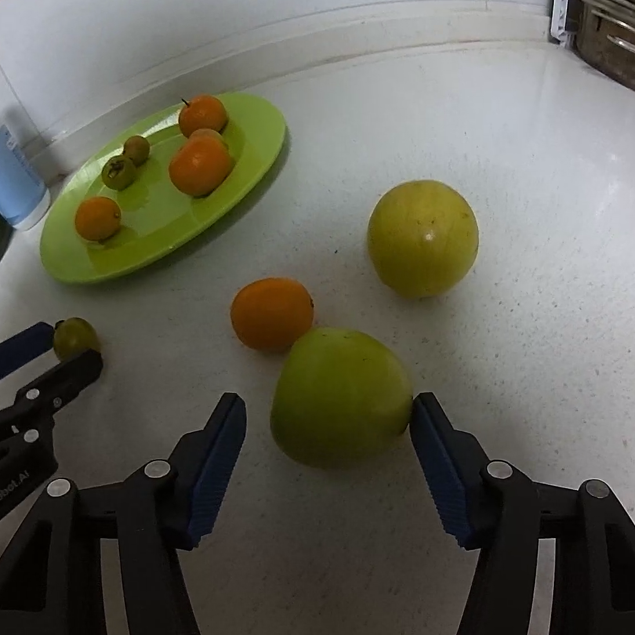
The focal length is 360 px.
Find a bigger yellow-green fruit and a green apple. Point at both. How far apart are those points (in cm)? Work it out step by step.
Bigger yellow-green fruit: at (424, 238), depth ≈ 13.3 cm
Green apple: at (343, 397), depth ≈ 10.1 cm
Gap in the image plane ≈ 6.2 cm
Depth gap = 13.3 - 10.1 = 3.2 cm
Distance = √(gap in the image plane² + depth gap²) = √(6.2² + 3.2²) = 7.0 cm
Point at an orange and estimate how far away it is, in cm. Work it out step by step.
Location: (272, 311)
Edges: (230, 314), (314, 314)
Size in the image = 314 - 230 = 84 px
Real size ≈ 3.6 cm
Depth = focal length · real size / size in the image = 360 · 3.6 / 84 = 15.4 cm
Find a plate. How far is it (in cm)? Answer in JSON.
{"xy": [163, 219], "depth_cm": 22.1}
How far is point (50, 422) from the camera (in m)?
0.112
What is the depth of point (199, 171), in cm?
20.2
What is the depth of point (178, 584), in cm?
4.4
